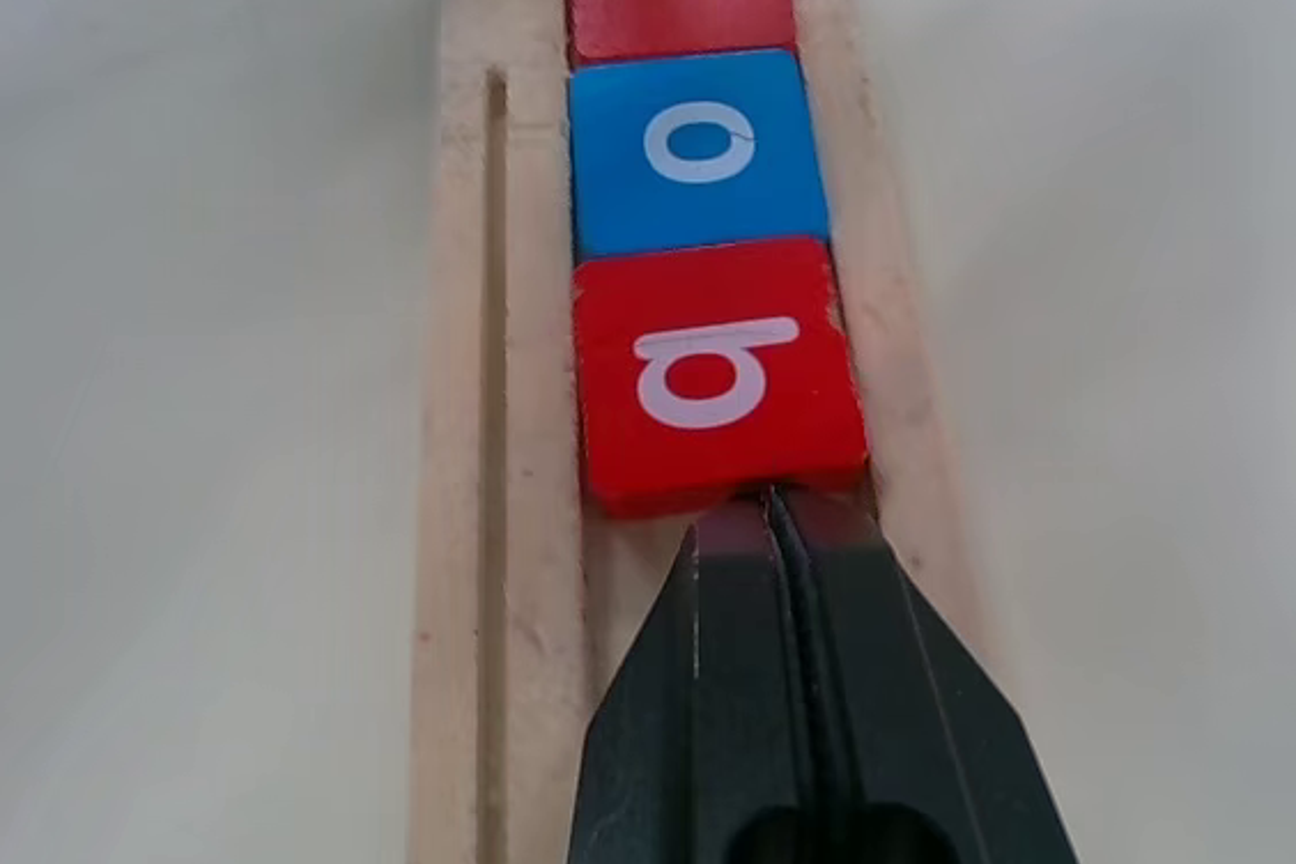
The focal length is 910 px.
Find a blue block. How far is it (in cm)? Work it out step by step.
Pixel: (692, 145)
Edge pixels: (572, 163), (813, 142)
Size in the image = sqrt((813 - 572)**2 + (163 - 142)**2) = 242 px
Real size ~ 3.0 cm
Distance from the camera = focal length * real size / size in the image = 910 * 3.0 / 242 = 11.3 cm
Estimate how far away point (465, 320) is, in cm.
11.0
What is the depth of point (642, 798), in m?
0.06
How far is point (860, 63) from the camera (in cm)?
12.8
